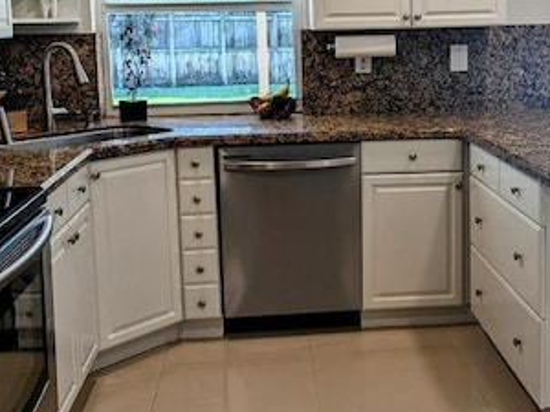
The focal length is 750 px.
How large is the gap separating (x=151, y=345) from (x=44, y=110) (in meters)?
1.23

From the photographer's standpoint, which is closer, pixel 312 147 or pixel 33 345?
pixel 33 345

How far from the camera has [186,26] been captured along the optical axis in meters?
3.84

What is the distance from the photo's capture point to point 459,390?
9.36 ft

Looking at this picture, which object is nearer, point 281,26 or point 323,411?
point 323,411

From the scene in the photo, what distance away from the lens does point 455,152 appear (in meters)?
3.23

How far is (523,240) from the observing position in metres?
2.51

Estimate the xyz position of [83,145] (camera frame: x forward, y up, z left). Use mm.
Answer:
(3083, 248, 752)

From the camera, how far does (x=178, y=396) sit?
2.98 meters

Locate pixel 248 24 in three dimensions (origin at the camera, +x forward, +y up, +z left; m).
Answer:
(3.84, 0.94, 0.14)

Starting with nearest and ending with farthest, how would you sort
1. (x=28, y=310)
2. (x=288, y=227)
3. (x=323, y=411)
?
(x=28, y=310) → (x=323, y=411) → (x=288, y=227)

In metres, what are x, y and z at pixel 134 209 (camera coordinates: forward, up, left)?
(3.15, -0.01, 0.56)

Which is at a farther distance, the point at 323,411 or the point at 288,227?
the point at 288,227

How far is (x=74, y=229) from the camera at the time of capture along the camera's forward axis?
2755mm

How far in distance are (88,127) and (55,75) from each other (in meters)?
0.45

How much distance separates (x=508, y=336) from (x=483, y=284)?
36 centimetres

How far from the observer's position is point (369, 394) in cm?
288

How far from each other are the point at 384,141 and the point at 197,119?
0.99m

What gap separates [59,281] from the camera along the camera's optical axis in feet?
8.37

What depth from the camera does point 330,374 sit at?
307 centimetres

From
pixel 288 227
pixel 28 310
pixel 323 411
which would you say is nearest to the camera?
pixel 28 310

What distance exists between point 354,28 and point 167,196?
1.17 meters

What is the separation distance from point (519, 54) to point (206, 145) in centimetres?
173
